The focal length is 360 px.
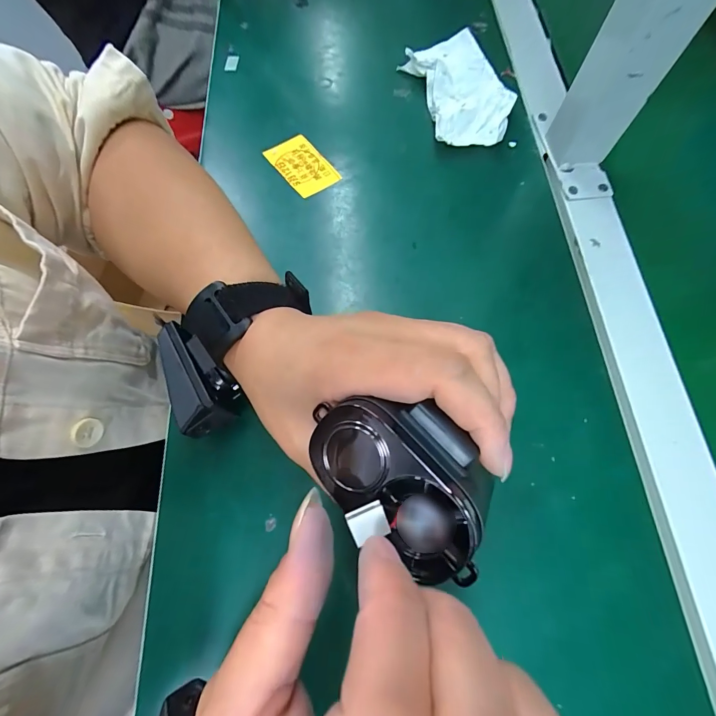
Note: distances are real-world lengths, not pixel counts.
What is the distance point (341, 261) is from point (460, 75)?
0.221 meters

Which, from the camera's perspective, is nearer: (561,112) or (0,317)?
(0,317)

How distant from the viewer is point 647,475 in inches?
8.53

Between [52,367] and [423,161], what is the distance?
0.301 m

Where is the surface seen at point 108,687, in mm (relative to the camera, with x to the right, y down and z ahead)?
(-171, 226, 246)

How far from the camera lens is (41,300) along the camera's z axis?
0.168 meters

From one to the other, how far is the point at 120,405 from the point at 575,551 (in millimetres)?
280

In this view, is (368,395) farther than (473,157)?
No

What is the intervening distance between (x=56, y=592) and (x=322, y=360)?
0.152 m

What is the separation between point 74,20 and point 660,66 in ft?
2.743

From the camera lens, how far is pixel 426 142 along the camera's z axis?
0.316 m

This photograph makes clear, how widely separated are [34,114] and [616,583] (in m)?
0.424

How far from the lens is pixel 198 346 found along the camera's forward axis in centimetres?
20.5

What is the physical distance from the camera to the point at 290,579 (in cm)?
10.5

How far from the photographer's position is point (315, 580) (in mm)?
107

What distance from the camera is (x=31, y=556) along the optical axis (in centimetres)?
15.0

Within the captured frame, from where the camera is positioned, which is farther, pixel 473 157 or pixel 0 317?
pixel 473 157

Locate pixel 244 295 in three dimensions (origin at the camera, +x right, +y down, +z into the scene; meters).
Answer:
(-0.059, -0.032, 0.186)

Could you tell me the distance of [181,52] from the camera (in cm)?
59.2

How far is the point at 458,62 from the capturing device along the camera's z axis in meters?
0.334

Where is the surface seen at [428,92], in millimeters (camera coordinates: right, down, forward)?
(63, -239, 323)

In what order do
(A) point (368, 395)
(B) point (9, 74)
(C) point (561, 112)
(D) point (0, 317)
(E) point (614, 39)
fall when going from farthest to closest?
(C) point (561, 112) → (E) point (614, 39) → (B) point (9, 74) → (D) point (0, 317) → (A) point (368, 395)

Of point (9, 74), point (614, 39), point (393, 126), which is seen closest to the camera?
point (9, 74)
